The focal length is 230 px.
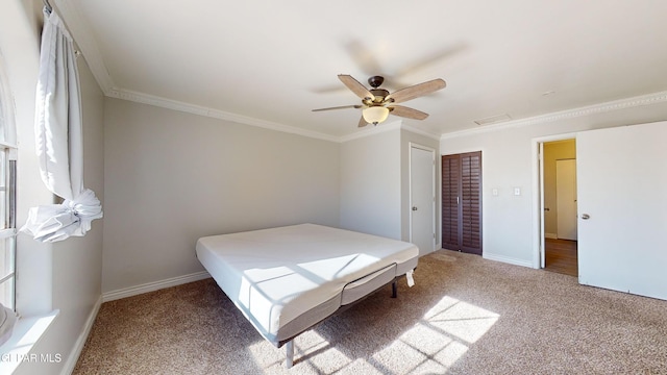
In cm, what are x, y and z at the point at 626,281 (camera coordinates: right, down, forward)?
(336, 108, 264)

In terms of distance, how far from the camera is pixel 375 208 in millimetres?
4043

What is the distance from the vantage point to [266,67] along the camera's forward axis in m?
2.09

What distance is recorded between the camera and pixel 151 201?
8.95ft

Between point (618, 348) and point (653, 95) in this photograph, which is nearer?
point (618, 348)

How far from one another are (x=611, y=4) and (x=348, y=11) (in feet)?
5.12

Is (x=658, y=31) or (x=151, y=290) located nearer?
(x=658, y=31)

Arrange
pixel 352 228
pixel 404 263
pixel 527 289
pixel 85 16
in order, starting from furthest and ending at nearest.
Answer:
pixel 352 228 > pixel 527 289 > pixel 404 263 > pixel 85 16

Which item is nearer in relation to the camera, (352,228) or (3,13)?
(3,13)

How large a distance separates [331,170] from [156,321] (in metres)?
3.35

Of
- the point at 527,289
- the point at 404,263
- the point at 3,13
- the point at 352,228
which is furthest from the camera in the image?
the point at 352,228

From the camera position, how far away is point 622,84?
7.91ft

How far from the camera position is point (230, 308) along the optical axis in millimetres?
2316

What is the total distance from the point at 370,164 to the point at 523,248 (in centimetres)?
273

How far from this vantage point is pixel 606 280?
9.05 ft

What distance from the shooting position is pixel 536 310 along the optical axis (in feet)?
7.39

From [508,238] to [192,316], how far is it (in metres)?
4.48

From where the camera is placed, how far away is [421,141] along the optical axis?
13.5ft

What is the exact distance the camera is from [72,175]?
1.32 meters

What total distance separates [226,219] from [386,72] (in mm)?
2755

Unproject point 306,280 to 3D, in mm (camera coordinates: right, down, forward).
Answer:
(-185, 650, 1610)

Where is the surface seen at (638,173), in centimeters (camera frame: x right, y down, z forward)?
(345, -16, 261)

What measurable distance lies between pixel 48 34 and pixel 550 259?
6078mm
